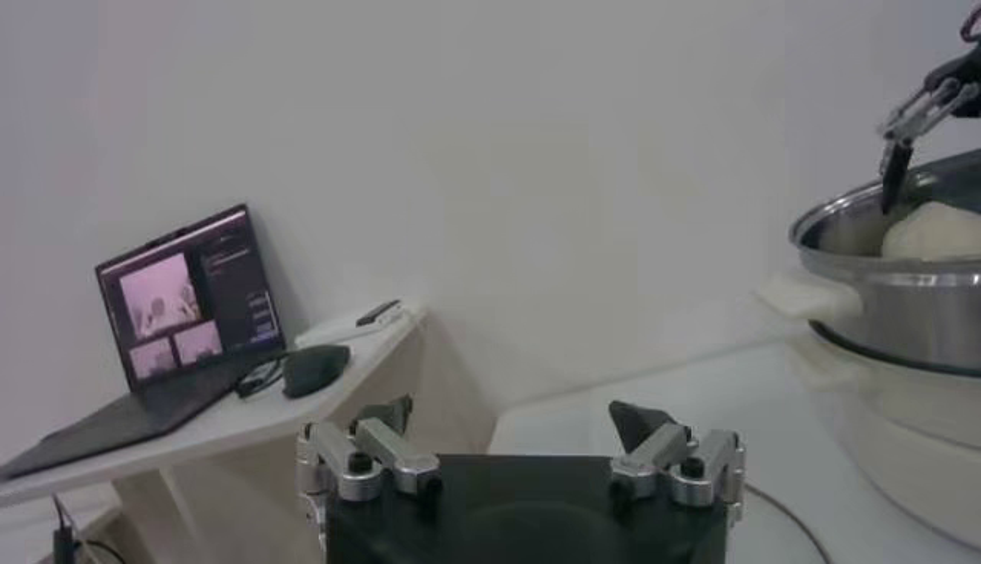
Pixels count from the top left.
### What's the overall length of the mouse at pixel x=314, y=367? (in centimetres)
around 7.7 centimetres

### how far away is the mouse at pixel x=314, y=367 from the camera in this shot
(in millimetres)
around 570 millimetres

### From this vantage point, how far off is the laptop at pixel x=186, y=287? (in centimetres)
around 87.3 centimetres

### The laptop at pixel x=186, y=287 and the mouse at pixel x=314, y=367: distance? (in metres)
around 0.459 metres

